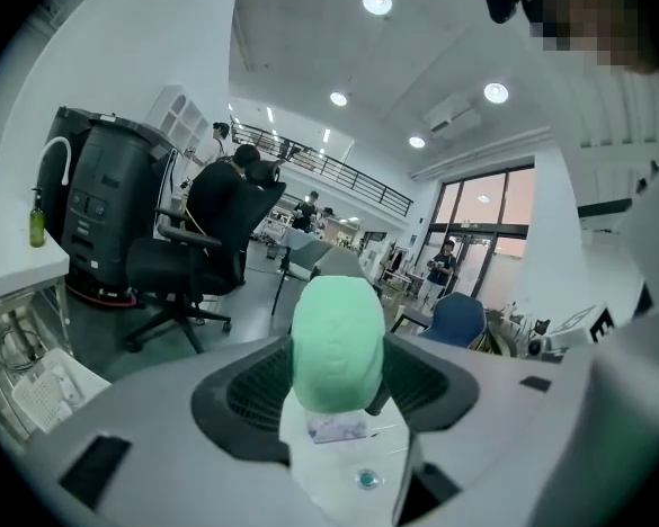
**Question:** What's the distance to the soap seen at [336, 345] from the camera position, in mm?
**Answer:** 86

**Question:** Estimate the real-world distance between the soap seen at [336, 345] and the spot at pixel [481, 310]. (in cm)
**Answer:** 159.1

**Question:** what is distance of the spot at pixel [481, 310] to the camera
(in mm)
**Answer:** 1060

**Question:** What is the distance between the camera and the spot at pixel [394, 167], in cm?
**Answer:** 584.5

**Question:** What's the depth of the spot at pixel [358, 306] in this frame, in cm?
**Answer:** 9.6

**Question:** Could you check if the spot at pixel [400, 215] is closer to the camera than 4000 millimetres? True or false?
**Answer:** False.

